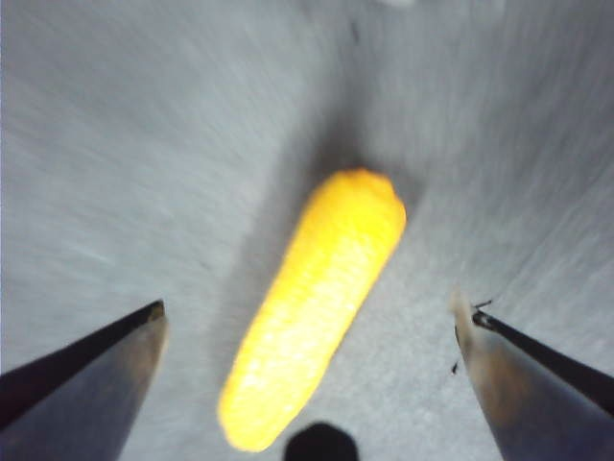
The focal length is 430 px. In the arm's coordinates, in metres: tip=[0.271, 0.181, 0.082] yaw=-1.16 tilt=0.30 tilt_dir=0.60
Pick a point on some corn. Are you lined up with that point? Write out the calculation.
Corn: pixel (316, 305)
Spot straight below the gripper: (319, 285)
Offset right in the picture: about -0.002 m
Offset up in the picture: about -0.009 m
Picture right, in the arm's axes = (cos(yaw), sin(yaw)) = (cos(-1.16), sin(-1.16)) = (0.399, -0.917)
Picture up, in the arm's axes = (-sin(yaw), cos(yaw)) = (0.917, 0.399)
Move = offset right * picture right + offset up * picture up = -0.002 * (0.399, -0.917) + (-0.009) * (0.917, 0.399) = (-0.009, -0.002) m
Goal = tip + move = (0.271, 0.181) + (-0.009, -0.002) = (0.262, 0.179) m
Length of the move = sqrt((-0.009)^2 + (-0.002)^2) = 0.009 m
Lined up (within 0.02 m)? 0.009 < 0.02, so yes
